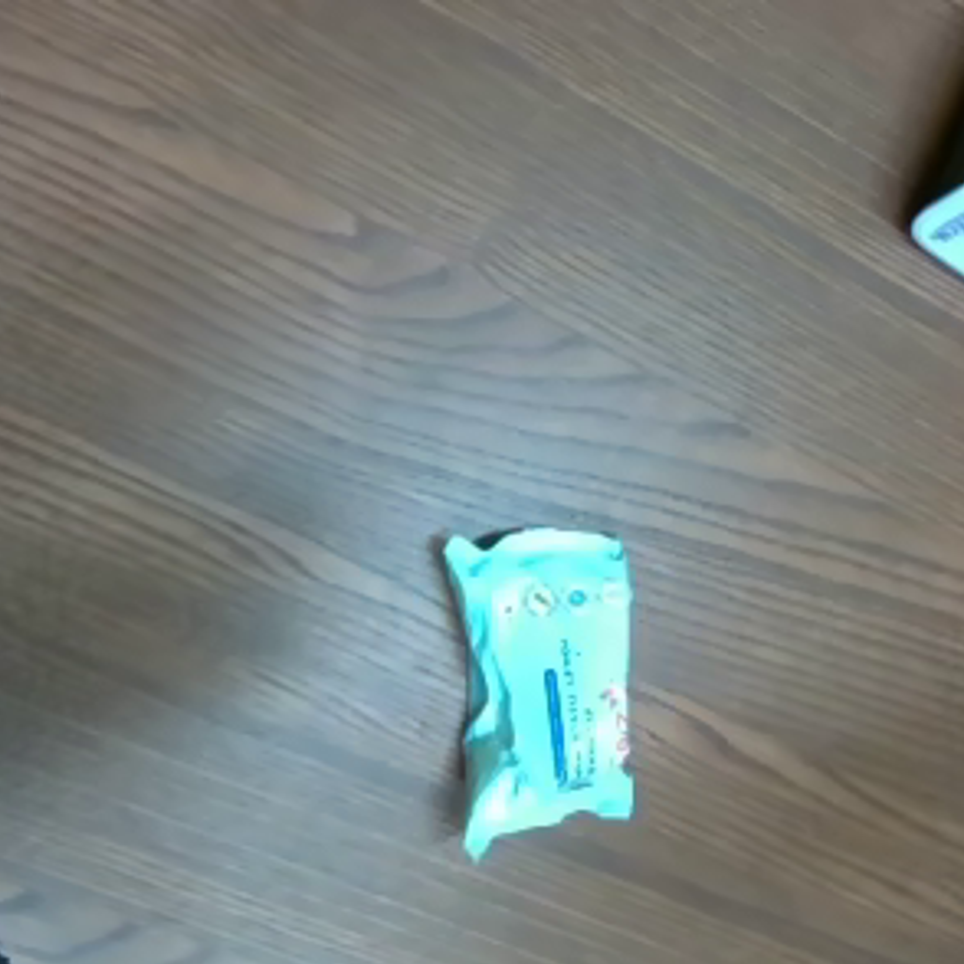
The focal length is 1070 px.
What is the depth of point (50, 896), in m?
0.399
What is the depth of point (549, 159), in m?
0.435
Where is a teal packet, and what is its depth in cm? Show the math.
Pixel: (542, 588)
Edge pixels: (534, 529), (554, 820)
Apparent size = sqrt((554 - 534)^2 + (820 - 529)^2) = 292 px
Actual size ≈ 11.6 cm
Depth = focal length * actual size / apparent size = 1070 * 11.6 / 292 = 42.5 cm
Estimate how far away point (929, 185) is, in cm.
48.2
